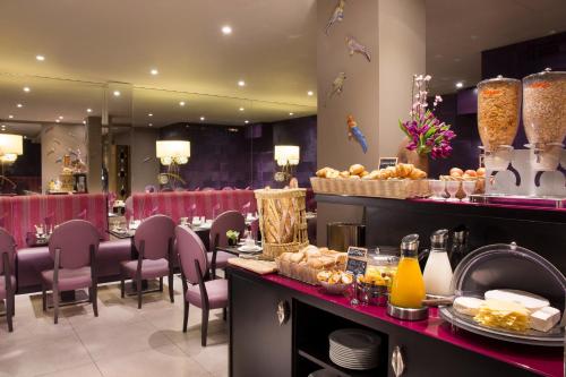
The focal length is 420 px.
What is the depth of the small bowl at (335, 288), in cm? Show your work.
Opposite edges: (319, 285), (350, 288)
Physical size ~ 11.8 cm
Apparent size = sqrt((350 - 319)**2 + (288 - 285)**2) = 31 px
Depth = focal length * physical size / apparent size = 420 * 11.8 / 31 = 159.9 cm
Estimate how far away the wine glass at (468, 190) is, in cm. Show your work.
Opposite edges: (468, 179), (468, 201)
Physical size ~ 8.3 cm
Apparent size = 201 - 179 = 22 px
Depth = focal length * physical size / apparent size = 420 * 8.3 / 22 = 158.5 cm
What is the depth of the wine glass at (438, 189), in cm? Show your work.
Opposite edges: (437, 179), (437, 199)
Physical size ~ 7.9 cm
Apparent size = 199 - 179 = 20 px
Depth = focal length * physical size / apparent size = 420 * 7.9 / 20 = 165.9 cm
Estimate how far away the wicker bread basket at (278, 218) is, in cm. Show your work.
Opposite edges: (273, 188), (273, 258)
Physical size ~ 36.6 cm
Apparent size = 258 - 188 = 70 px
Depth = focal length * physical size / apparent size = 420 * 36.6 / 70 = 219.6 cm
